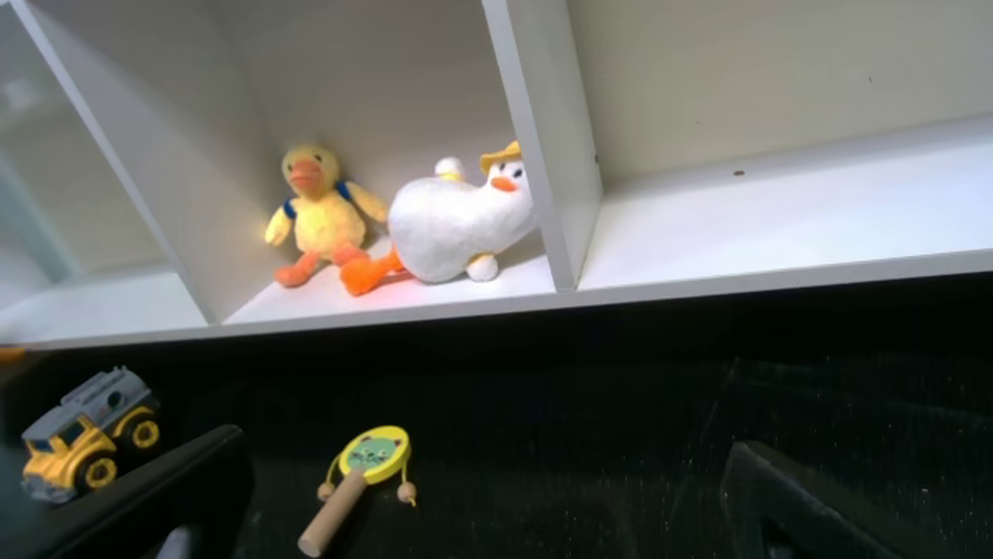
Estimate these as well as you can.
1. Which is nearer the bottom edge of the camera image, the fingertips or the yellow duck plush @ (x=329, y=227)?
the fingertips
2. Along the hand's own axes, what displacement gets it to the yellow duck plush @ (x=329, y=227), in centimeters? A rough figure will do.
16 cm left, 10 cm down, 36 cm forward
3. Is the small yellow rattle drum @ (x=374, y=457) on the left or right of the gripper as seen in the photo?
left
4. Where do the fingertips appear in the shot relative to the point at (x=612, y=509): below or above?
above
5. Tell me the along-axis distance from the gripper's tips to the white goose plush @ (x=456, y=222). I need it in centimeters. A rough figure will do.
~25 cm
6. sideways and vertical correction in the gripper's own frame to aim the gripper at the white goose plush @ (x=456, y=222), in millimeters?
30 mm left, 55 mm down
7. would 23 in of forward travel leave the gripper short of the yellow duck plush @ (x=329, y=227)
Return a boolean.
false
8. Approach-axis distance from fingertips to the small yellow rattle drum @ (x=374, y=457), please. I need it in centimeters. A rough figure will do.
~17 cm
